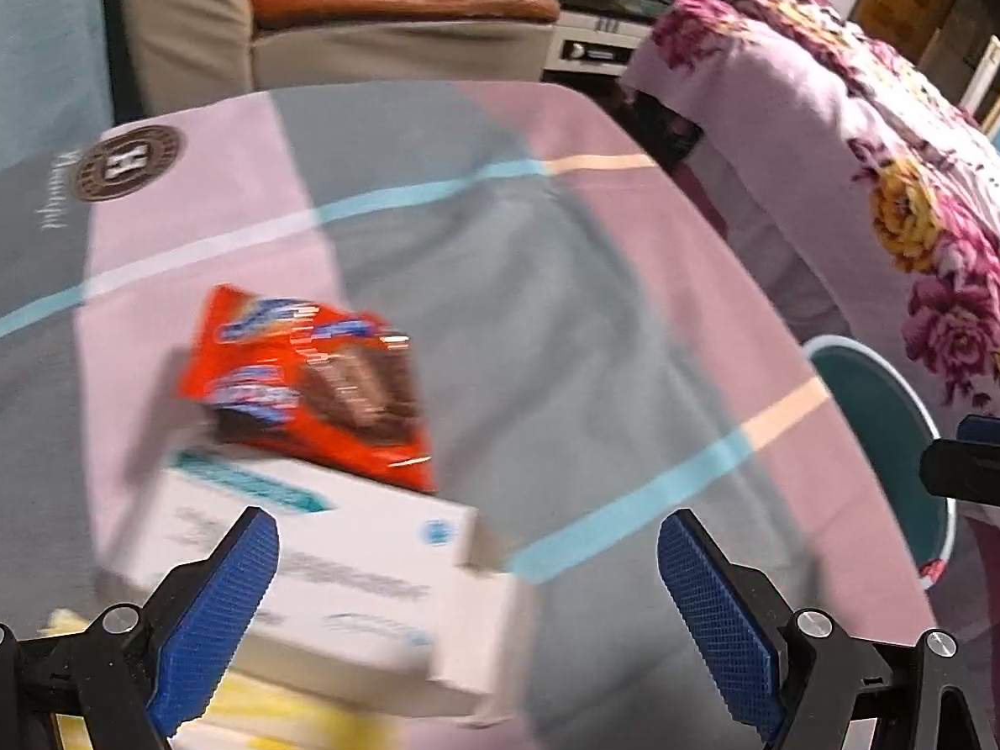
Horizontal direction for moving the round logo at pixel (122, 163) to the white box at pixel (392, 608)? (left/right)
right
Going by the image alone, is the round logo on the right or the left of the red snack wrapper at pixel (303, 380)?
left
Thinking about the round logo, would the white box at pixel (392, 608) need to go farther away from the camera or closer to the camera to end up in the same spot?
farther
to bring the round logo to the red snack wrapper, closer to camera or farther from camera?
closer
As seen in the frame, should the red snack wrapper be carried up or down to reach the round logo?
up
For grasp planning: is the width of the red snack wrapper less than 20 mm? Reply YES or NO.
NO
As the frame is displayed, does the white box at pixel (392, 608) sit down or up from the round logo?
down
